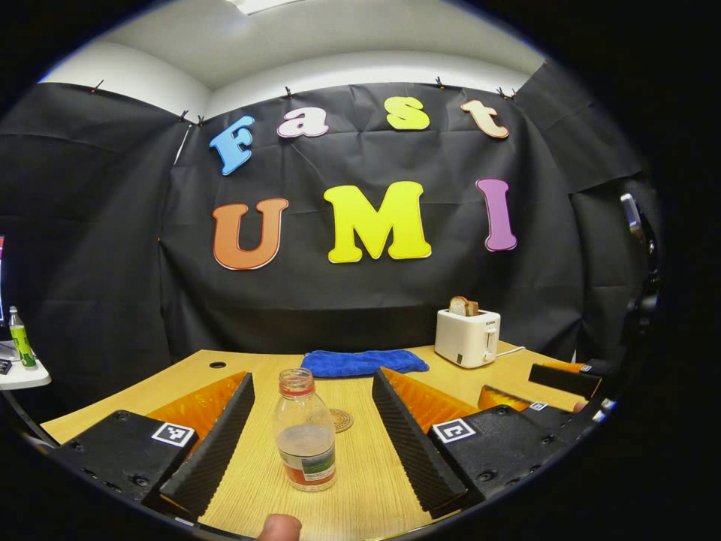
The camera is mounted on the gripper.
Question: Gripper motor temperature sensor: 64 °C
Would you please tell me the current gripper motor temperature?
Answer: The gripper motor temperature is 64 °C.

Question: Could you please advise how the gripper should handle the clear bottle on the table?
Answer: Grip it gently around the middle and keep it upright so that it doesn't get crushed or spill.

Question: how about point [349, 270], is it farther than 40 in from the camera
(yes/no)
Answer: No.

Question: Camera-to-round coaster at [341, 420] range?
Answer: Around 15.2 in.

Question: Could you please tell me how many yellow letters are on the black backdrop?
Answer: Two yellow letters

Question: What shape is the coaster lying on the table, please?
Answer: Round

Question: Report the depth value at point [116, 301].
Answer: Estimated at 19.0 in.

